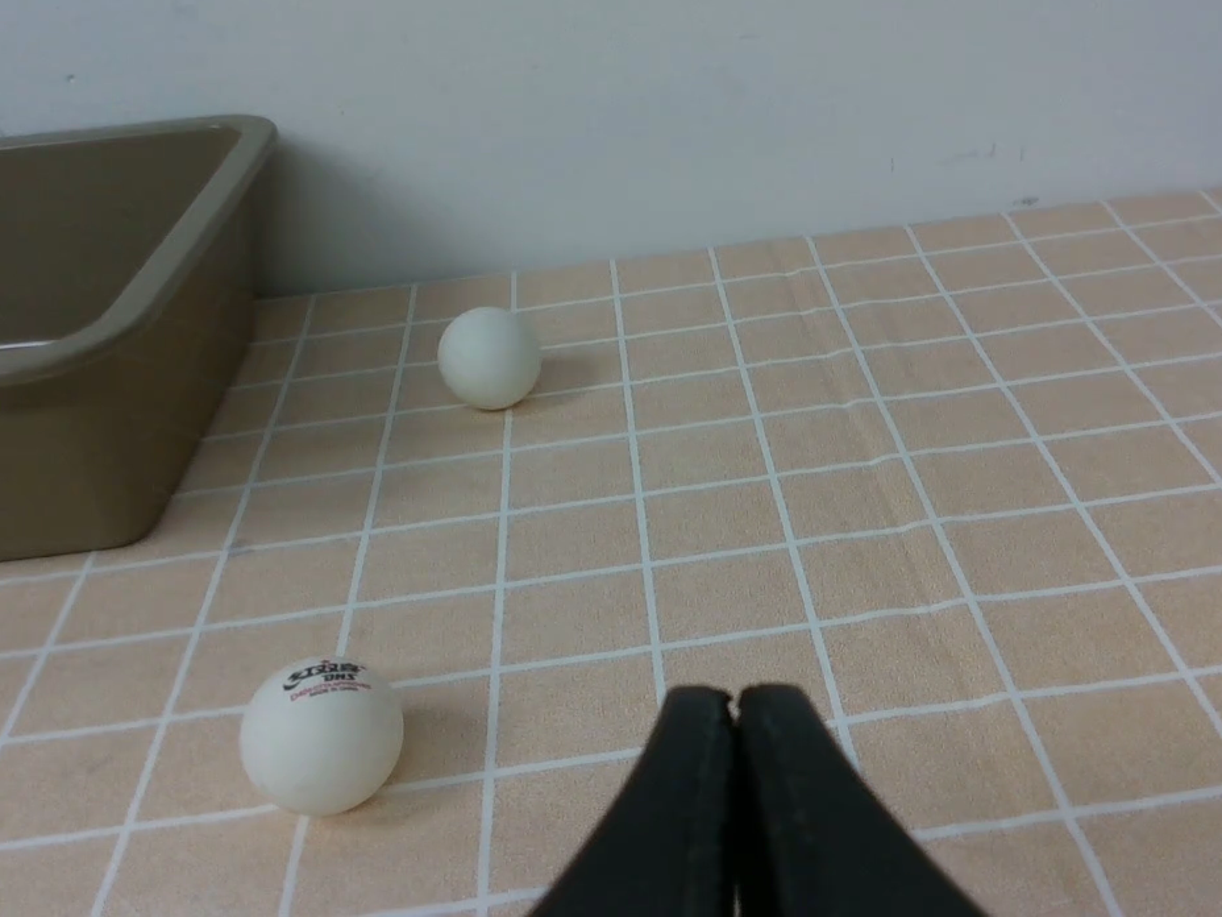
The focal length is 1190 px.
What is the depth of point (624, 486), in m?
0.423
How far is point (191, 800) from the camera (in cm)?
32.1
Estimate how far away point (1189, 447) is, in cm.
41.1
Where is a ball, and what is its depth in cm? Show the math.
Pixel: (321, 717)
Edges: (240, 736), (402, 736)
Size in pixels = 402 - 240 = 162 px
Actual size ~ 3.9 cm
Depth = focal length * actual size / size in pixels = 1190 * 3.9 / 162 = 28.6 cm
